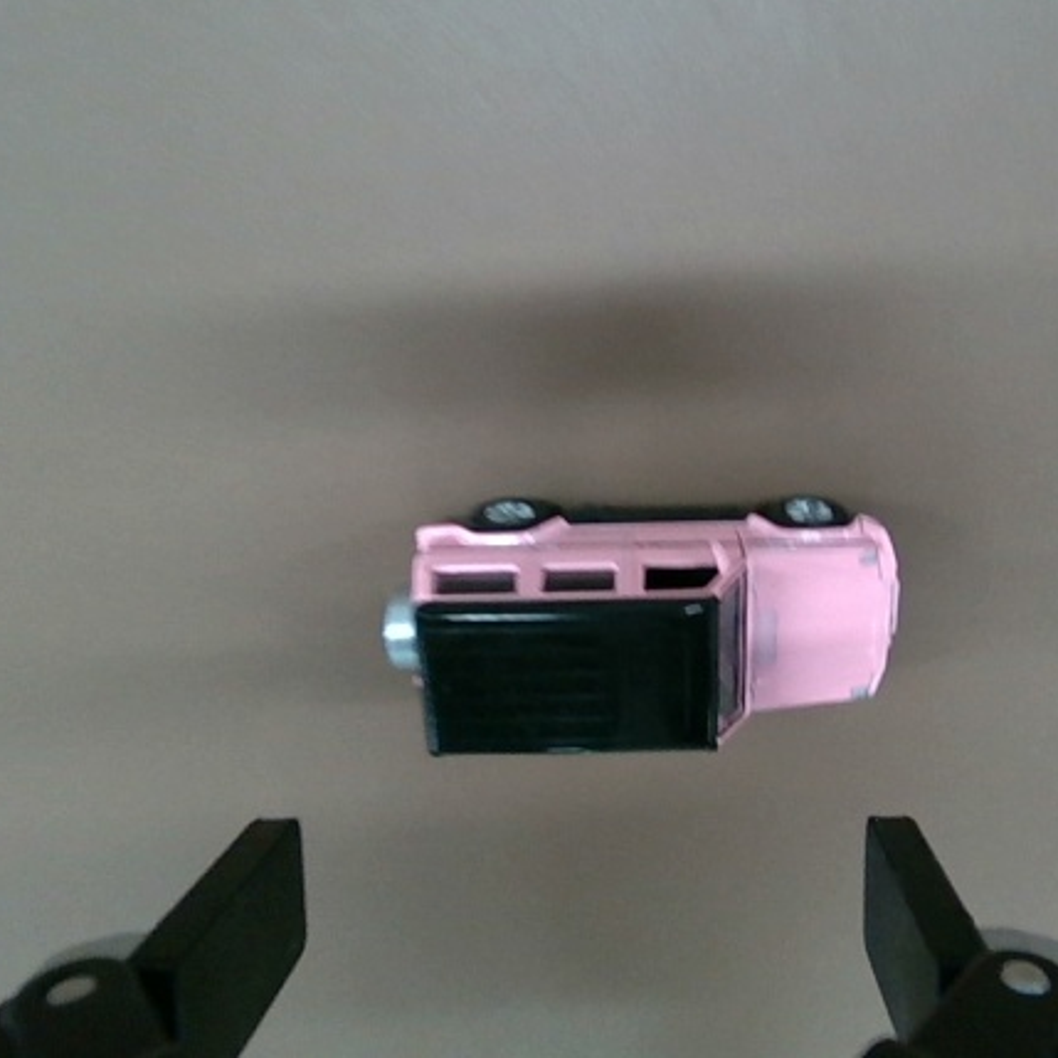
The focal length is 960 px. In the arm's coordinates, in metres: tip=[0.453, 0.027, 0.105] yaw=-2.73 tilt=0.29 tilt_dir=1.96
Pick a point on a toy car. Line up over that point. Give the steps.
Toy car: pixel (580, 627)
Spot straight below the gripper: (602, 648)
Error right in the picture ≈ -0.005 m
Error up in the picture ≈ 0.006 m
Picture right, in the arm's axes = (cos(yaw), sin(yaw)) = (cos(-2.73), sin(-2.73)) = (-0.916, -0.400)
Picture up, in the arm's axes = (-sin(yaw), cos(yaw)) = (0.400, -0.916)
Move = error right × picture right + error up × picture up = -0.005 × (-0.916, -0.400) + 0.006 × (0.400, -0.916) = (0.007, -0.003) m
Goal = tip + move = (0.453, 0.027) + (0.007, -0.003) = (0.460, 0.024) m
Length of the move = √(0.007² + (-0.003)²) = 0.008 m
Lined up to begin with (within 0.02 m)? 0.008 < 0.02, so yes
